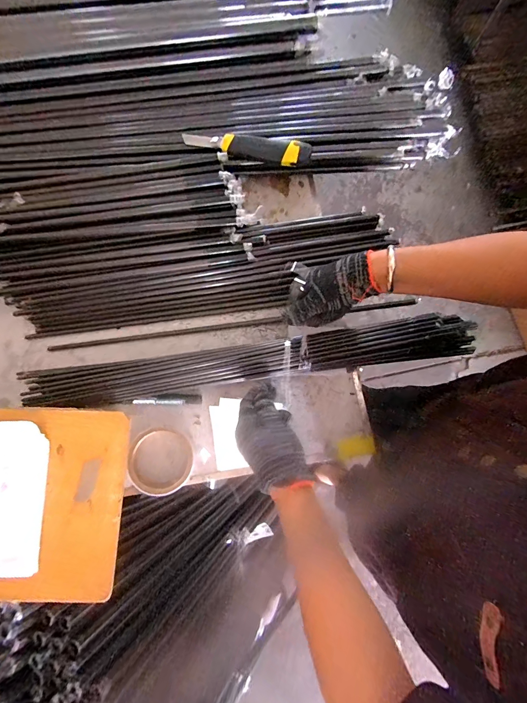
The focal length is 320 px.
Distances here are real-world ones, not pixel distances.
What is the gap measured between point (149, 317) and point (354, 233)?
0.35 metres

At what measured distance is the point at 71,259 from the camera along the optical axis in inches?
19.43

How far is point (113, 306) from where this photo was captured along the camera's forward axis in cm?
50.1

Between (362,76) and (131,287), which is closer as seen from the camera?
(131,287)

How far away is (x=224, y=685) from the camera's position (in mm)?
613

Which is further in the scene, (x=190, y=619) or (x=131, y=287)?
(x=190, y=619)

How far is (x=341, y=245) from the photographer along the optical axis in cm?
50.7

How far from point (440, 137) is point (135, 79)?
52.8cm

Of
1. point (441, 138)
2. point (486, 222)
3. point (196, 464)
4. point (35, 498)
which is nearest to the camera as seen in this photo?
point (35, 498)

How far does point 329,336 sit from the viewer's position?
1.514ft

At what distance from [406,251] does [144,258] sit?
370 millimetres

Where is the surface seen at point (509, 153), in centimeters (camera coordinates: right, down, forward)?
(97.5, -78.6, 127.6)

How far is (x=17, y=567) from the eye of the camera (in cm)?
33.2

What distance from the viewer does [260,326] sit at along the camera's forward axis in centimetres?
51.1

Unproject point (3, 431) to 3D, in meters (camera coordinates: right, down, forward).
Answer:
(-0.290, 0.089, 0.358)

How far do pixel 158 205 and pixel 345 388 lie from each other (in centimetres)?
39.6

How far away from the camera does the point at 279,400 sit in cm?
48.6

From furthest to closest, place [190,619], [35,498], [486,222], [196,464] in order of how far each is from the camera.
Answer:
[486,222]
[190,619]
[196,464]
[35,498]

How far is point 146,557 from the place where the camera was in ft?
2.28

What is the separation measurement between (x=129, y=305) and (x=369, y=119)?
0.50 metres

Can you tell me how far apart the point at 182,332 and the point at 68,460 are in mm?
230

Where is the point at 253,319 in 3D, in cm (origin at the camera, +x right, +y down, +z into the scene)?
(-1.5, -5.0, 50.8)

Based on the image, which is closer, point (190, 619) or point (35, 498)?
point (35, 498)
